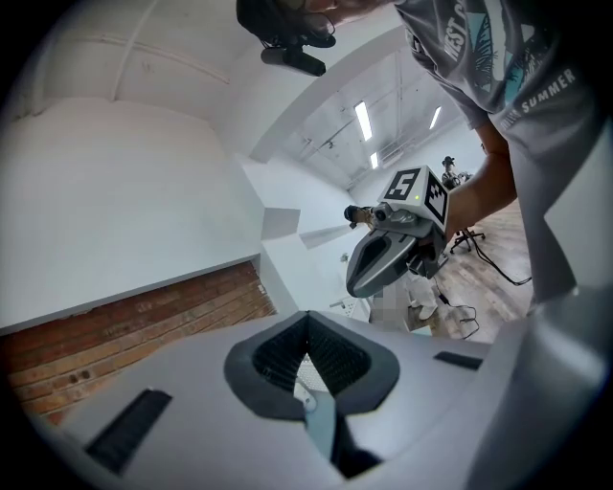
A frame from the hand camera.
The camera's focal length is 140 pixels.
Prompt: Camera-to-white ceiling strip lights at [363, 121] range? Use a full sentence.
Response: The estimated depth of the white ceiling strip lights at [363, 121] from the camera is 2054 mm.

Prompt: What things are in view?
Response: A person in a grey printed T-shirt, two grippers, a cube with black-and-white markers, a brick wall, white walls, ceiling lights and some cables are in view.

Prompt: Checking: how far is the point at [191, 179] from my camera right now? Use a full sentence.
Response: Along the camera's viewing axis, the point at [191, 179] is 729 mm out.

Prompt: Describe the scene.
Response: A wide-angle view looks past a gripper's dark jaws into a white room with a strip of brick along one wall. A person in a grey printed T-shirt is at the right, holding another gripper with a marker cube on it. Ceiling lights, a wood-look floor and some cables are visible behind them.

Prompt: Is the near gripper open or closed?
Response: The near gripper's jaws look partly open at the far end, with a thin, pale blue-grey object between them.

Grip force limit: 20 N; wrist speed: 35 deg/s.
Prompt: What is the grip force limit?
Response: The grip force limit is 20 N.

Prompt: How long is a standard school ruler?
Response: About 30 cm.

